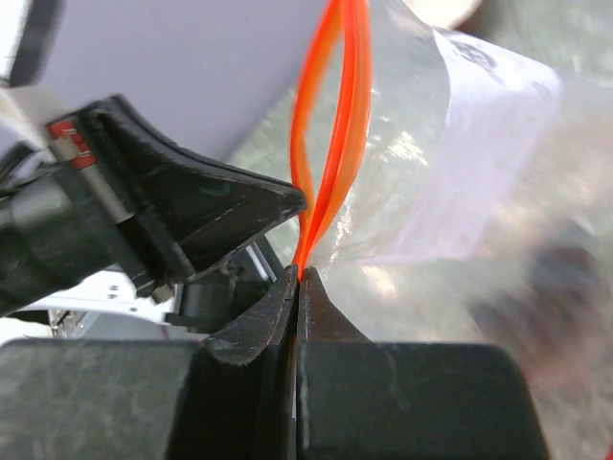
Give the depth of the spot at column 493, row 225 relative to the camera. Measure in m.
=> 0.412
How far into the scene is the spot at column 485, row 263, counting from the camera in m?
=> 0.409
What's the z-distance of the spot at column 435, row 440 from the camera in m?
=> 0.029
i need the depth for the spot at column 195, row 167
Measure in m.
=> 0.198
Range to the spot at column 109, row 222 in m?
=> 0.173
